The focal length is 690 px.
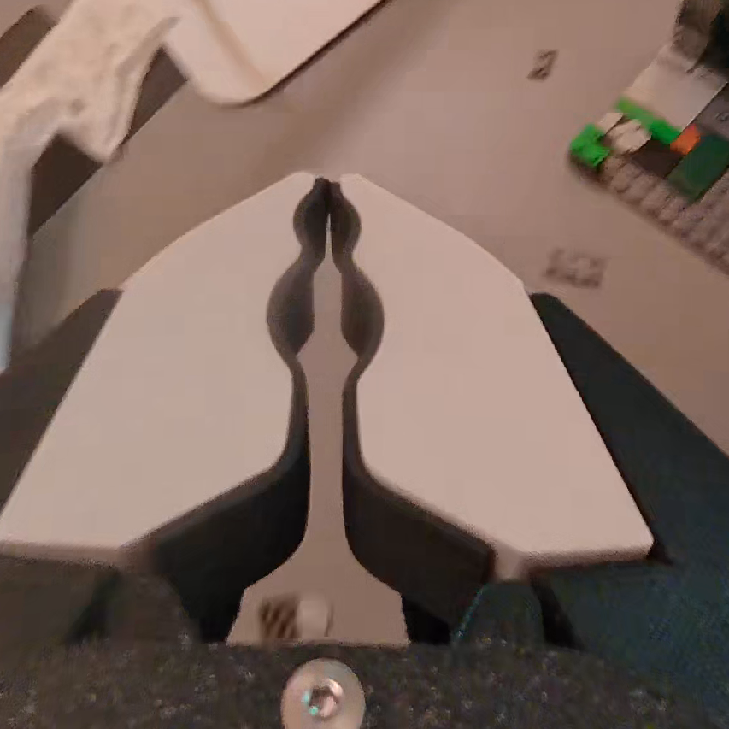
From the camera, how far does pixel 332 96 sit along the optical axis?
353 millimetres

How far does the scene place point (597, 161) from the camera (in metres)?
0.303

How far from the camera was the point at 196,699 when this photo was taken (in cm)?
5.5

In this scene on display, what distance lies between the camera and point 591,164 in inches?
12.01

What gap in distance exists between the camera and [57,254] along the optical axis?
37.8cm

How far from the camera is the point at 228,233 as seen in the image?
103mm

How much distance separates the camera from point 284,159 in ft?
1.165

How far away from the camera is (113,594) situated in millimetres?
64

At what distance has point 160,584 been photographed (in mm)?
65
